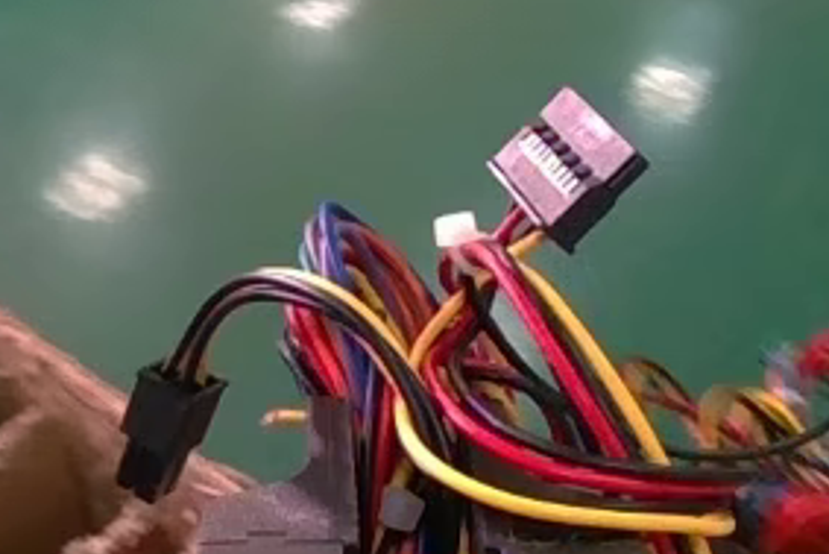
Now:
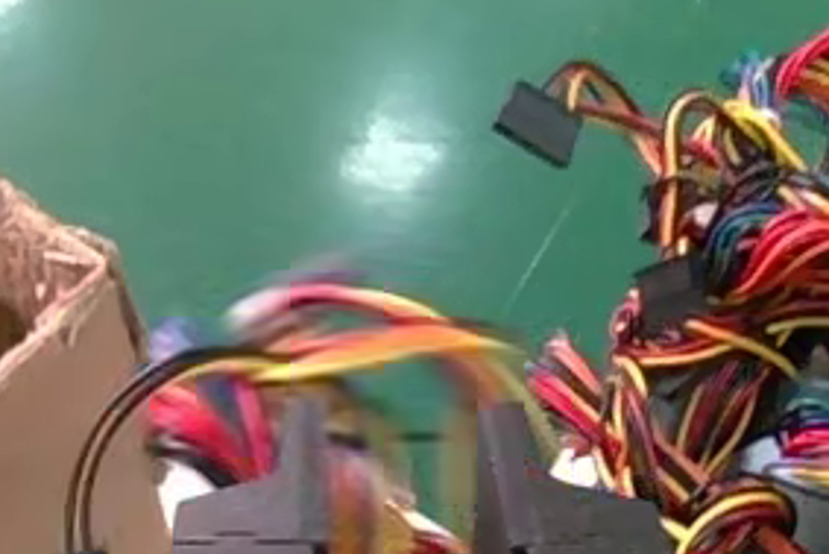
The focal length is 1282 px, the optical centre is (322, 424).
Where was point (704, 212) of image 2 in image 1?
[734, 488]
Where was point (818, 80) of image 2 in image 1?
out of view
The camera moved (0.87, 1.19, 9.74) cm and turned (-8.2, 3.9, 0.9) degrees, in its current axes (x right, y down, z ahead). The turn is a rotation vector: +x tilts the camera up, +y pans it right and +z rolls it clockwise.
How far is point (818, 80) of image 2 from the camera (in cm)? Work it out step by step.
Match in image 1: out of view, so can't triangulate
Depth by eye ≈ 40.5 cm
